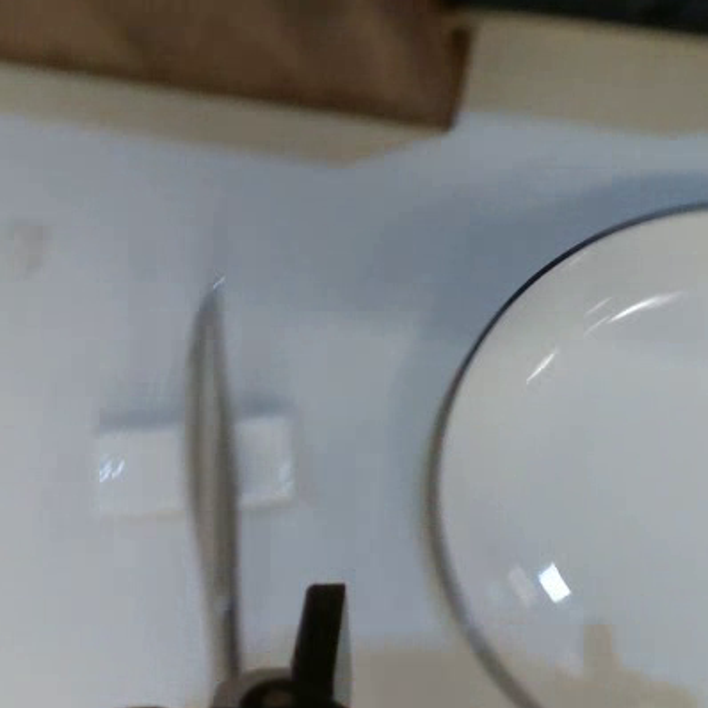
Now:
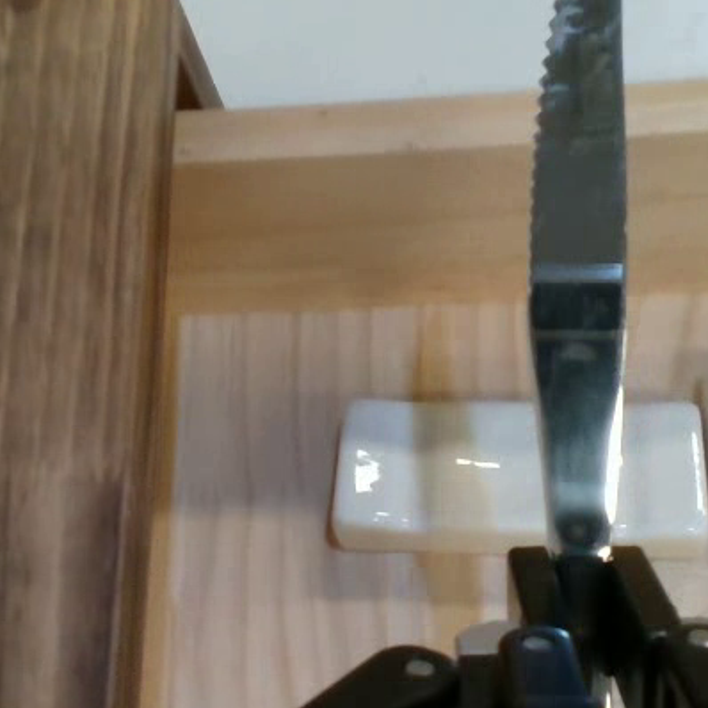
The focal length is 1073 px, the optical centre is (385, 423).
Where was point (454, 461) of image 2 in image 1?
out of view
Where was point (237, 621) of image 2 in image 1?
out of view
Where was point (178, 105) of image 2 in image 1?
out of view
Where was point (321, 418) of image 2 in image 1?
out of view
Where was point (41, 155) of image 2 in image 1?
out of view
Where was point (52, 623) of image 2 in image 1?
out of view
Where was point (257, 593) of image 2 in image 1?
out of view
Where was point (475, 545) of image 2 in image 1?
out of view
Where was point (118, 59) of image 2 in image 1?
out of view
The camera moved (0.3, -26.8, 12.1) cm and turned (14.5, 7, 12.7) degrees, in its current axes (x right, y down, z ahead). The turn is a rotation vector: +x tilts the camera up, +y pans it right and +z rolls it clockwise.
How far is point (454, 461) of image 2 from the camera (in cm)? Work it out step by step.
Match in image 1: out of view, so can't triangulate
Depth ≈ 30.6 cm
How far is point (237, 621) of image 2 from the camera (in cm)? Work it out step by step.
Match in image 1: out of view, so can't triangulate
Depth ≈ 31.6 cm
